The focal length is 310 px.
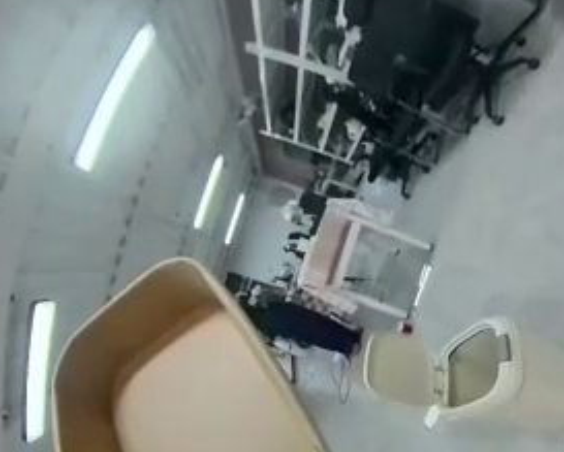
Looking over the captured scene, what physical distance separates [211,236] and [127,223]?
131.8 centimetres

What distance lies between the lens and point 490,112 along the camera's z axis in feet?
5.577

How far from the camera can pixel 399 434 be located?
121.4 cm

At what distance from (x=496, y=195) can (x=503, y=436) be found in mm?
1130

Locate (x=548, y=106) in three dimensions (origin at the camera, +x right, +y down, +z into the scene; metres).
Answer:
(1.214, -0.653, 1.185)

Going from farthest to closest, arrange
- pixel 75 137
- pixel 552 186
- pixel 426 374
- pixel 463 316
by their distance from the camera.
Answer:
1. pixel 75 137
2. pixel 463 316
3. pixel 552 186
4. pixel 426 374

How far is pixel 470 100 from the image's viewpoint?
77.75 inches

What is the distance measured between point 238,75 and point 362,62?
2366mm

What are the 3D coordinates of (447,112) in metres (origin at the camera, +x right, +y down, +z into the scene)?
(1.291, -0.982, 2.351)

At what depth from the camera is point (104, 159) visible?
303.1 centimetres

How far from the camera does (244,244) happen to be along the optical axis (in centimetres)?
439.3

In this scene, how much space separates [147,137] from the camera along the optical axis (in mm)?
3576

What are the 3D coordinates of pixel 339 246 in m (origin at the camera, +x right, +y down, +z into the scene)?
(0.381, 0.130, 2.055)

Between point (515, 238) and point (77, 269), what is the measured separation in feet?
12.070

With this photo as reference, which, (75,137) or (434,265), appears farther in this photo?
(75,137)

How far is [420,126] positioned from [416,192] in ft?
2.605

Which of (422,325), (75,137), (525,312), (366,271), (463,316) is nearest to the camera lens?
(525,312)

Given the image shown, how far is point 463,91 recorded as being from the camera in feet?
6.981

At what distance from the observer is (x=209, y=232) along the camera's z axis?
473.1cm

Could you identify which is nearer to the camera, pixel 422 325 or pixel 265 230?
pixel 422 325

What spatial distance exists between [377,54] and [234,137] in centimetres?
300.6

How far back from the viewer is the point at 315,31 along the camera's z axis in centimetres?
303.4

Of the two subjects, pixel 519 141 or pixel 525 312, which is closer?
pixel 525 312
